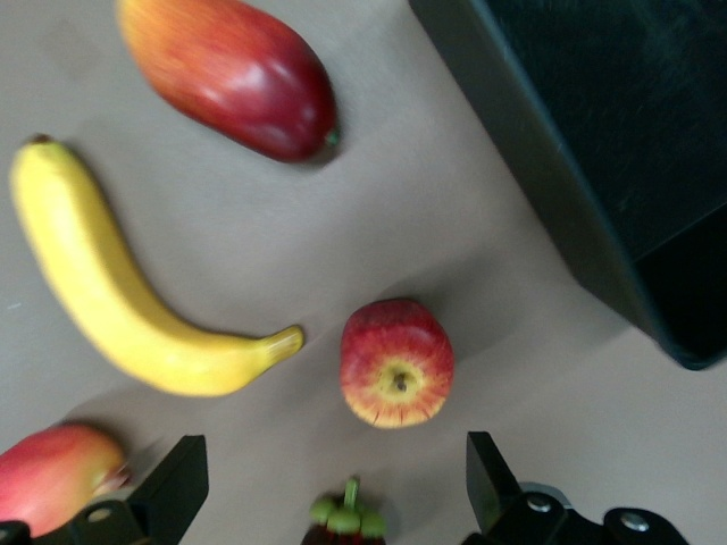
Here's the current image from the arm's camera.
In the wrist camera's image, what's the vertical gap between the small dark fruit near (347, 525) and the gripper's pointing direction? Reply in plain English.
Roughly 11.2 cm down.
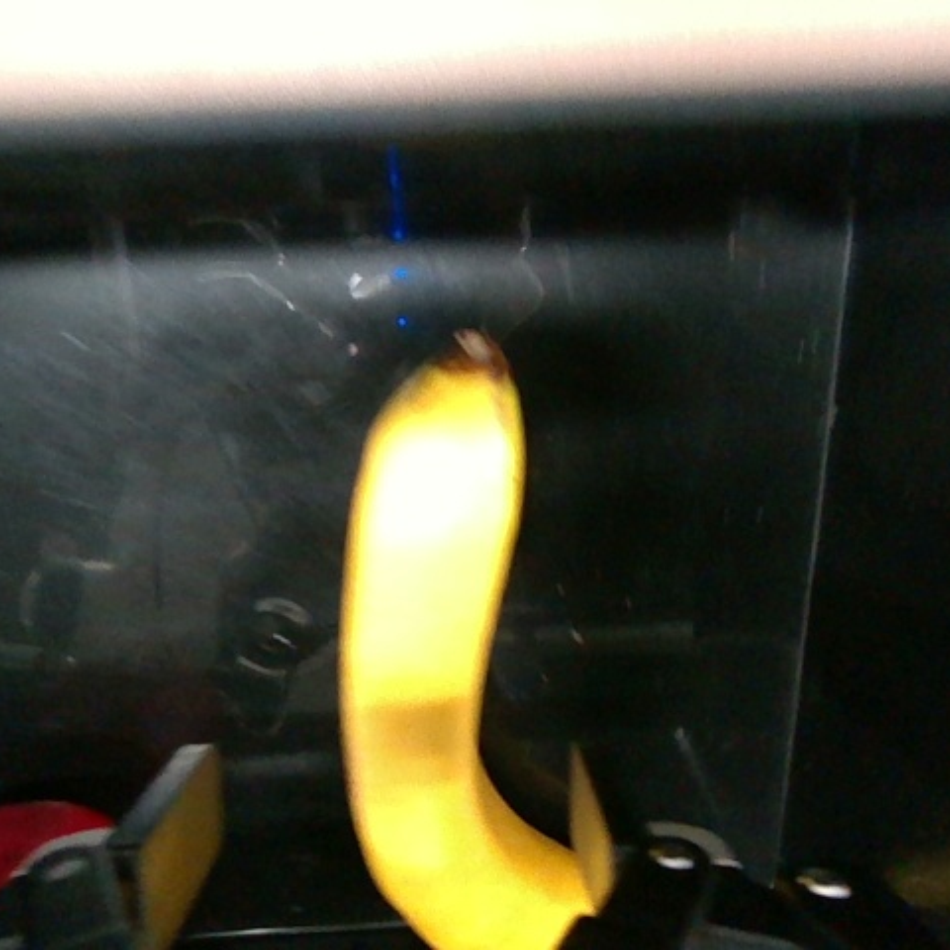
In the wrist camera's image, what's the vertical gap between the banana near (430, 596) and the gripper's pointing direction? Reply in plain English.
Roughly 3.7 cm up.
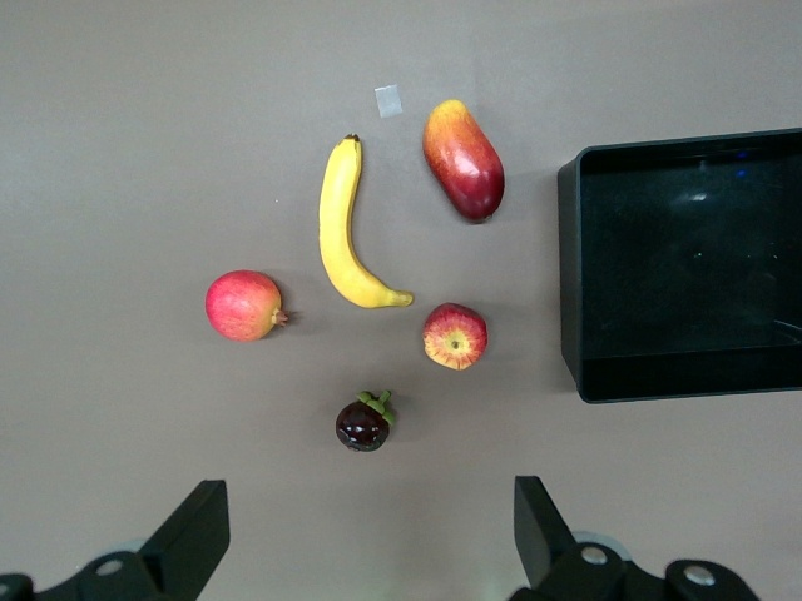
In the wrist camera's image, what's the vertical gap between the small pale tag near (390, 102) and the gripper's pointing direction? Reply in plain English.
Roughly 24.5 cm up.
